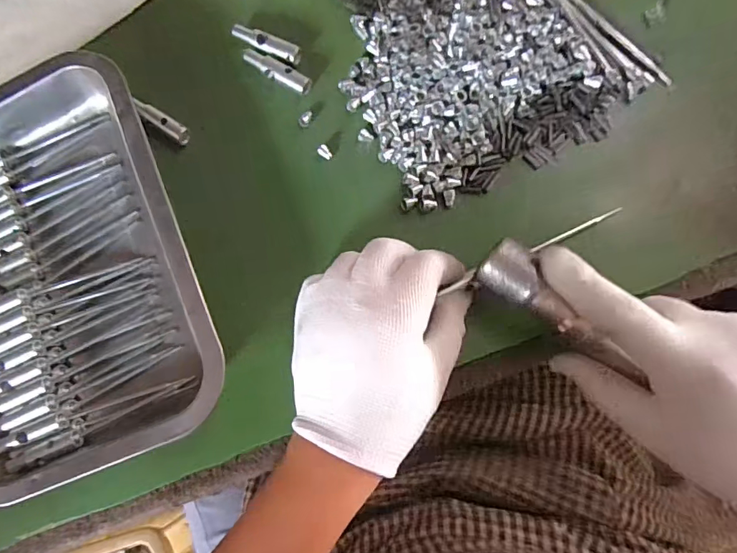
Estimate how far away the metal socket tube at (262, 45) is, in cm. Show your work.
Edge pixels: (231, 28), (300, 57)
Real size ≈ 5.1 cm
Apparent size = sqrt((300 - 231)^2 + (57 - 28)^2) = 75 px
Focal length ≈ 470 px
Depth = focal length * real size / apparent size = 470 * 5.1 / 75 = 32.0 cm
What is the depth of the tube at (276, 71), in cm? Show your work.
Edge pixels: (242, 52), (310, 88)
Real size ≈ 5.1 cm
Apparent size = sqrt((310 - 242)^2 + (88 - 52)^2) = 77 px
Depth = focal length * real size / apparent size = 470 * 5.1 / 77 = 31.1 cm
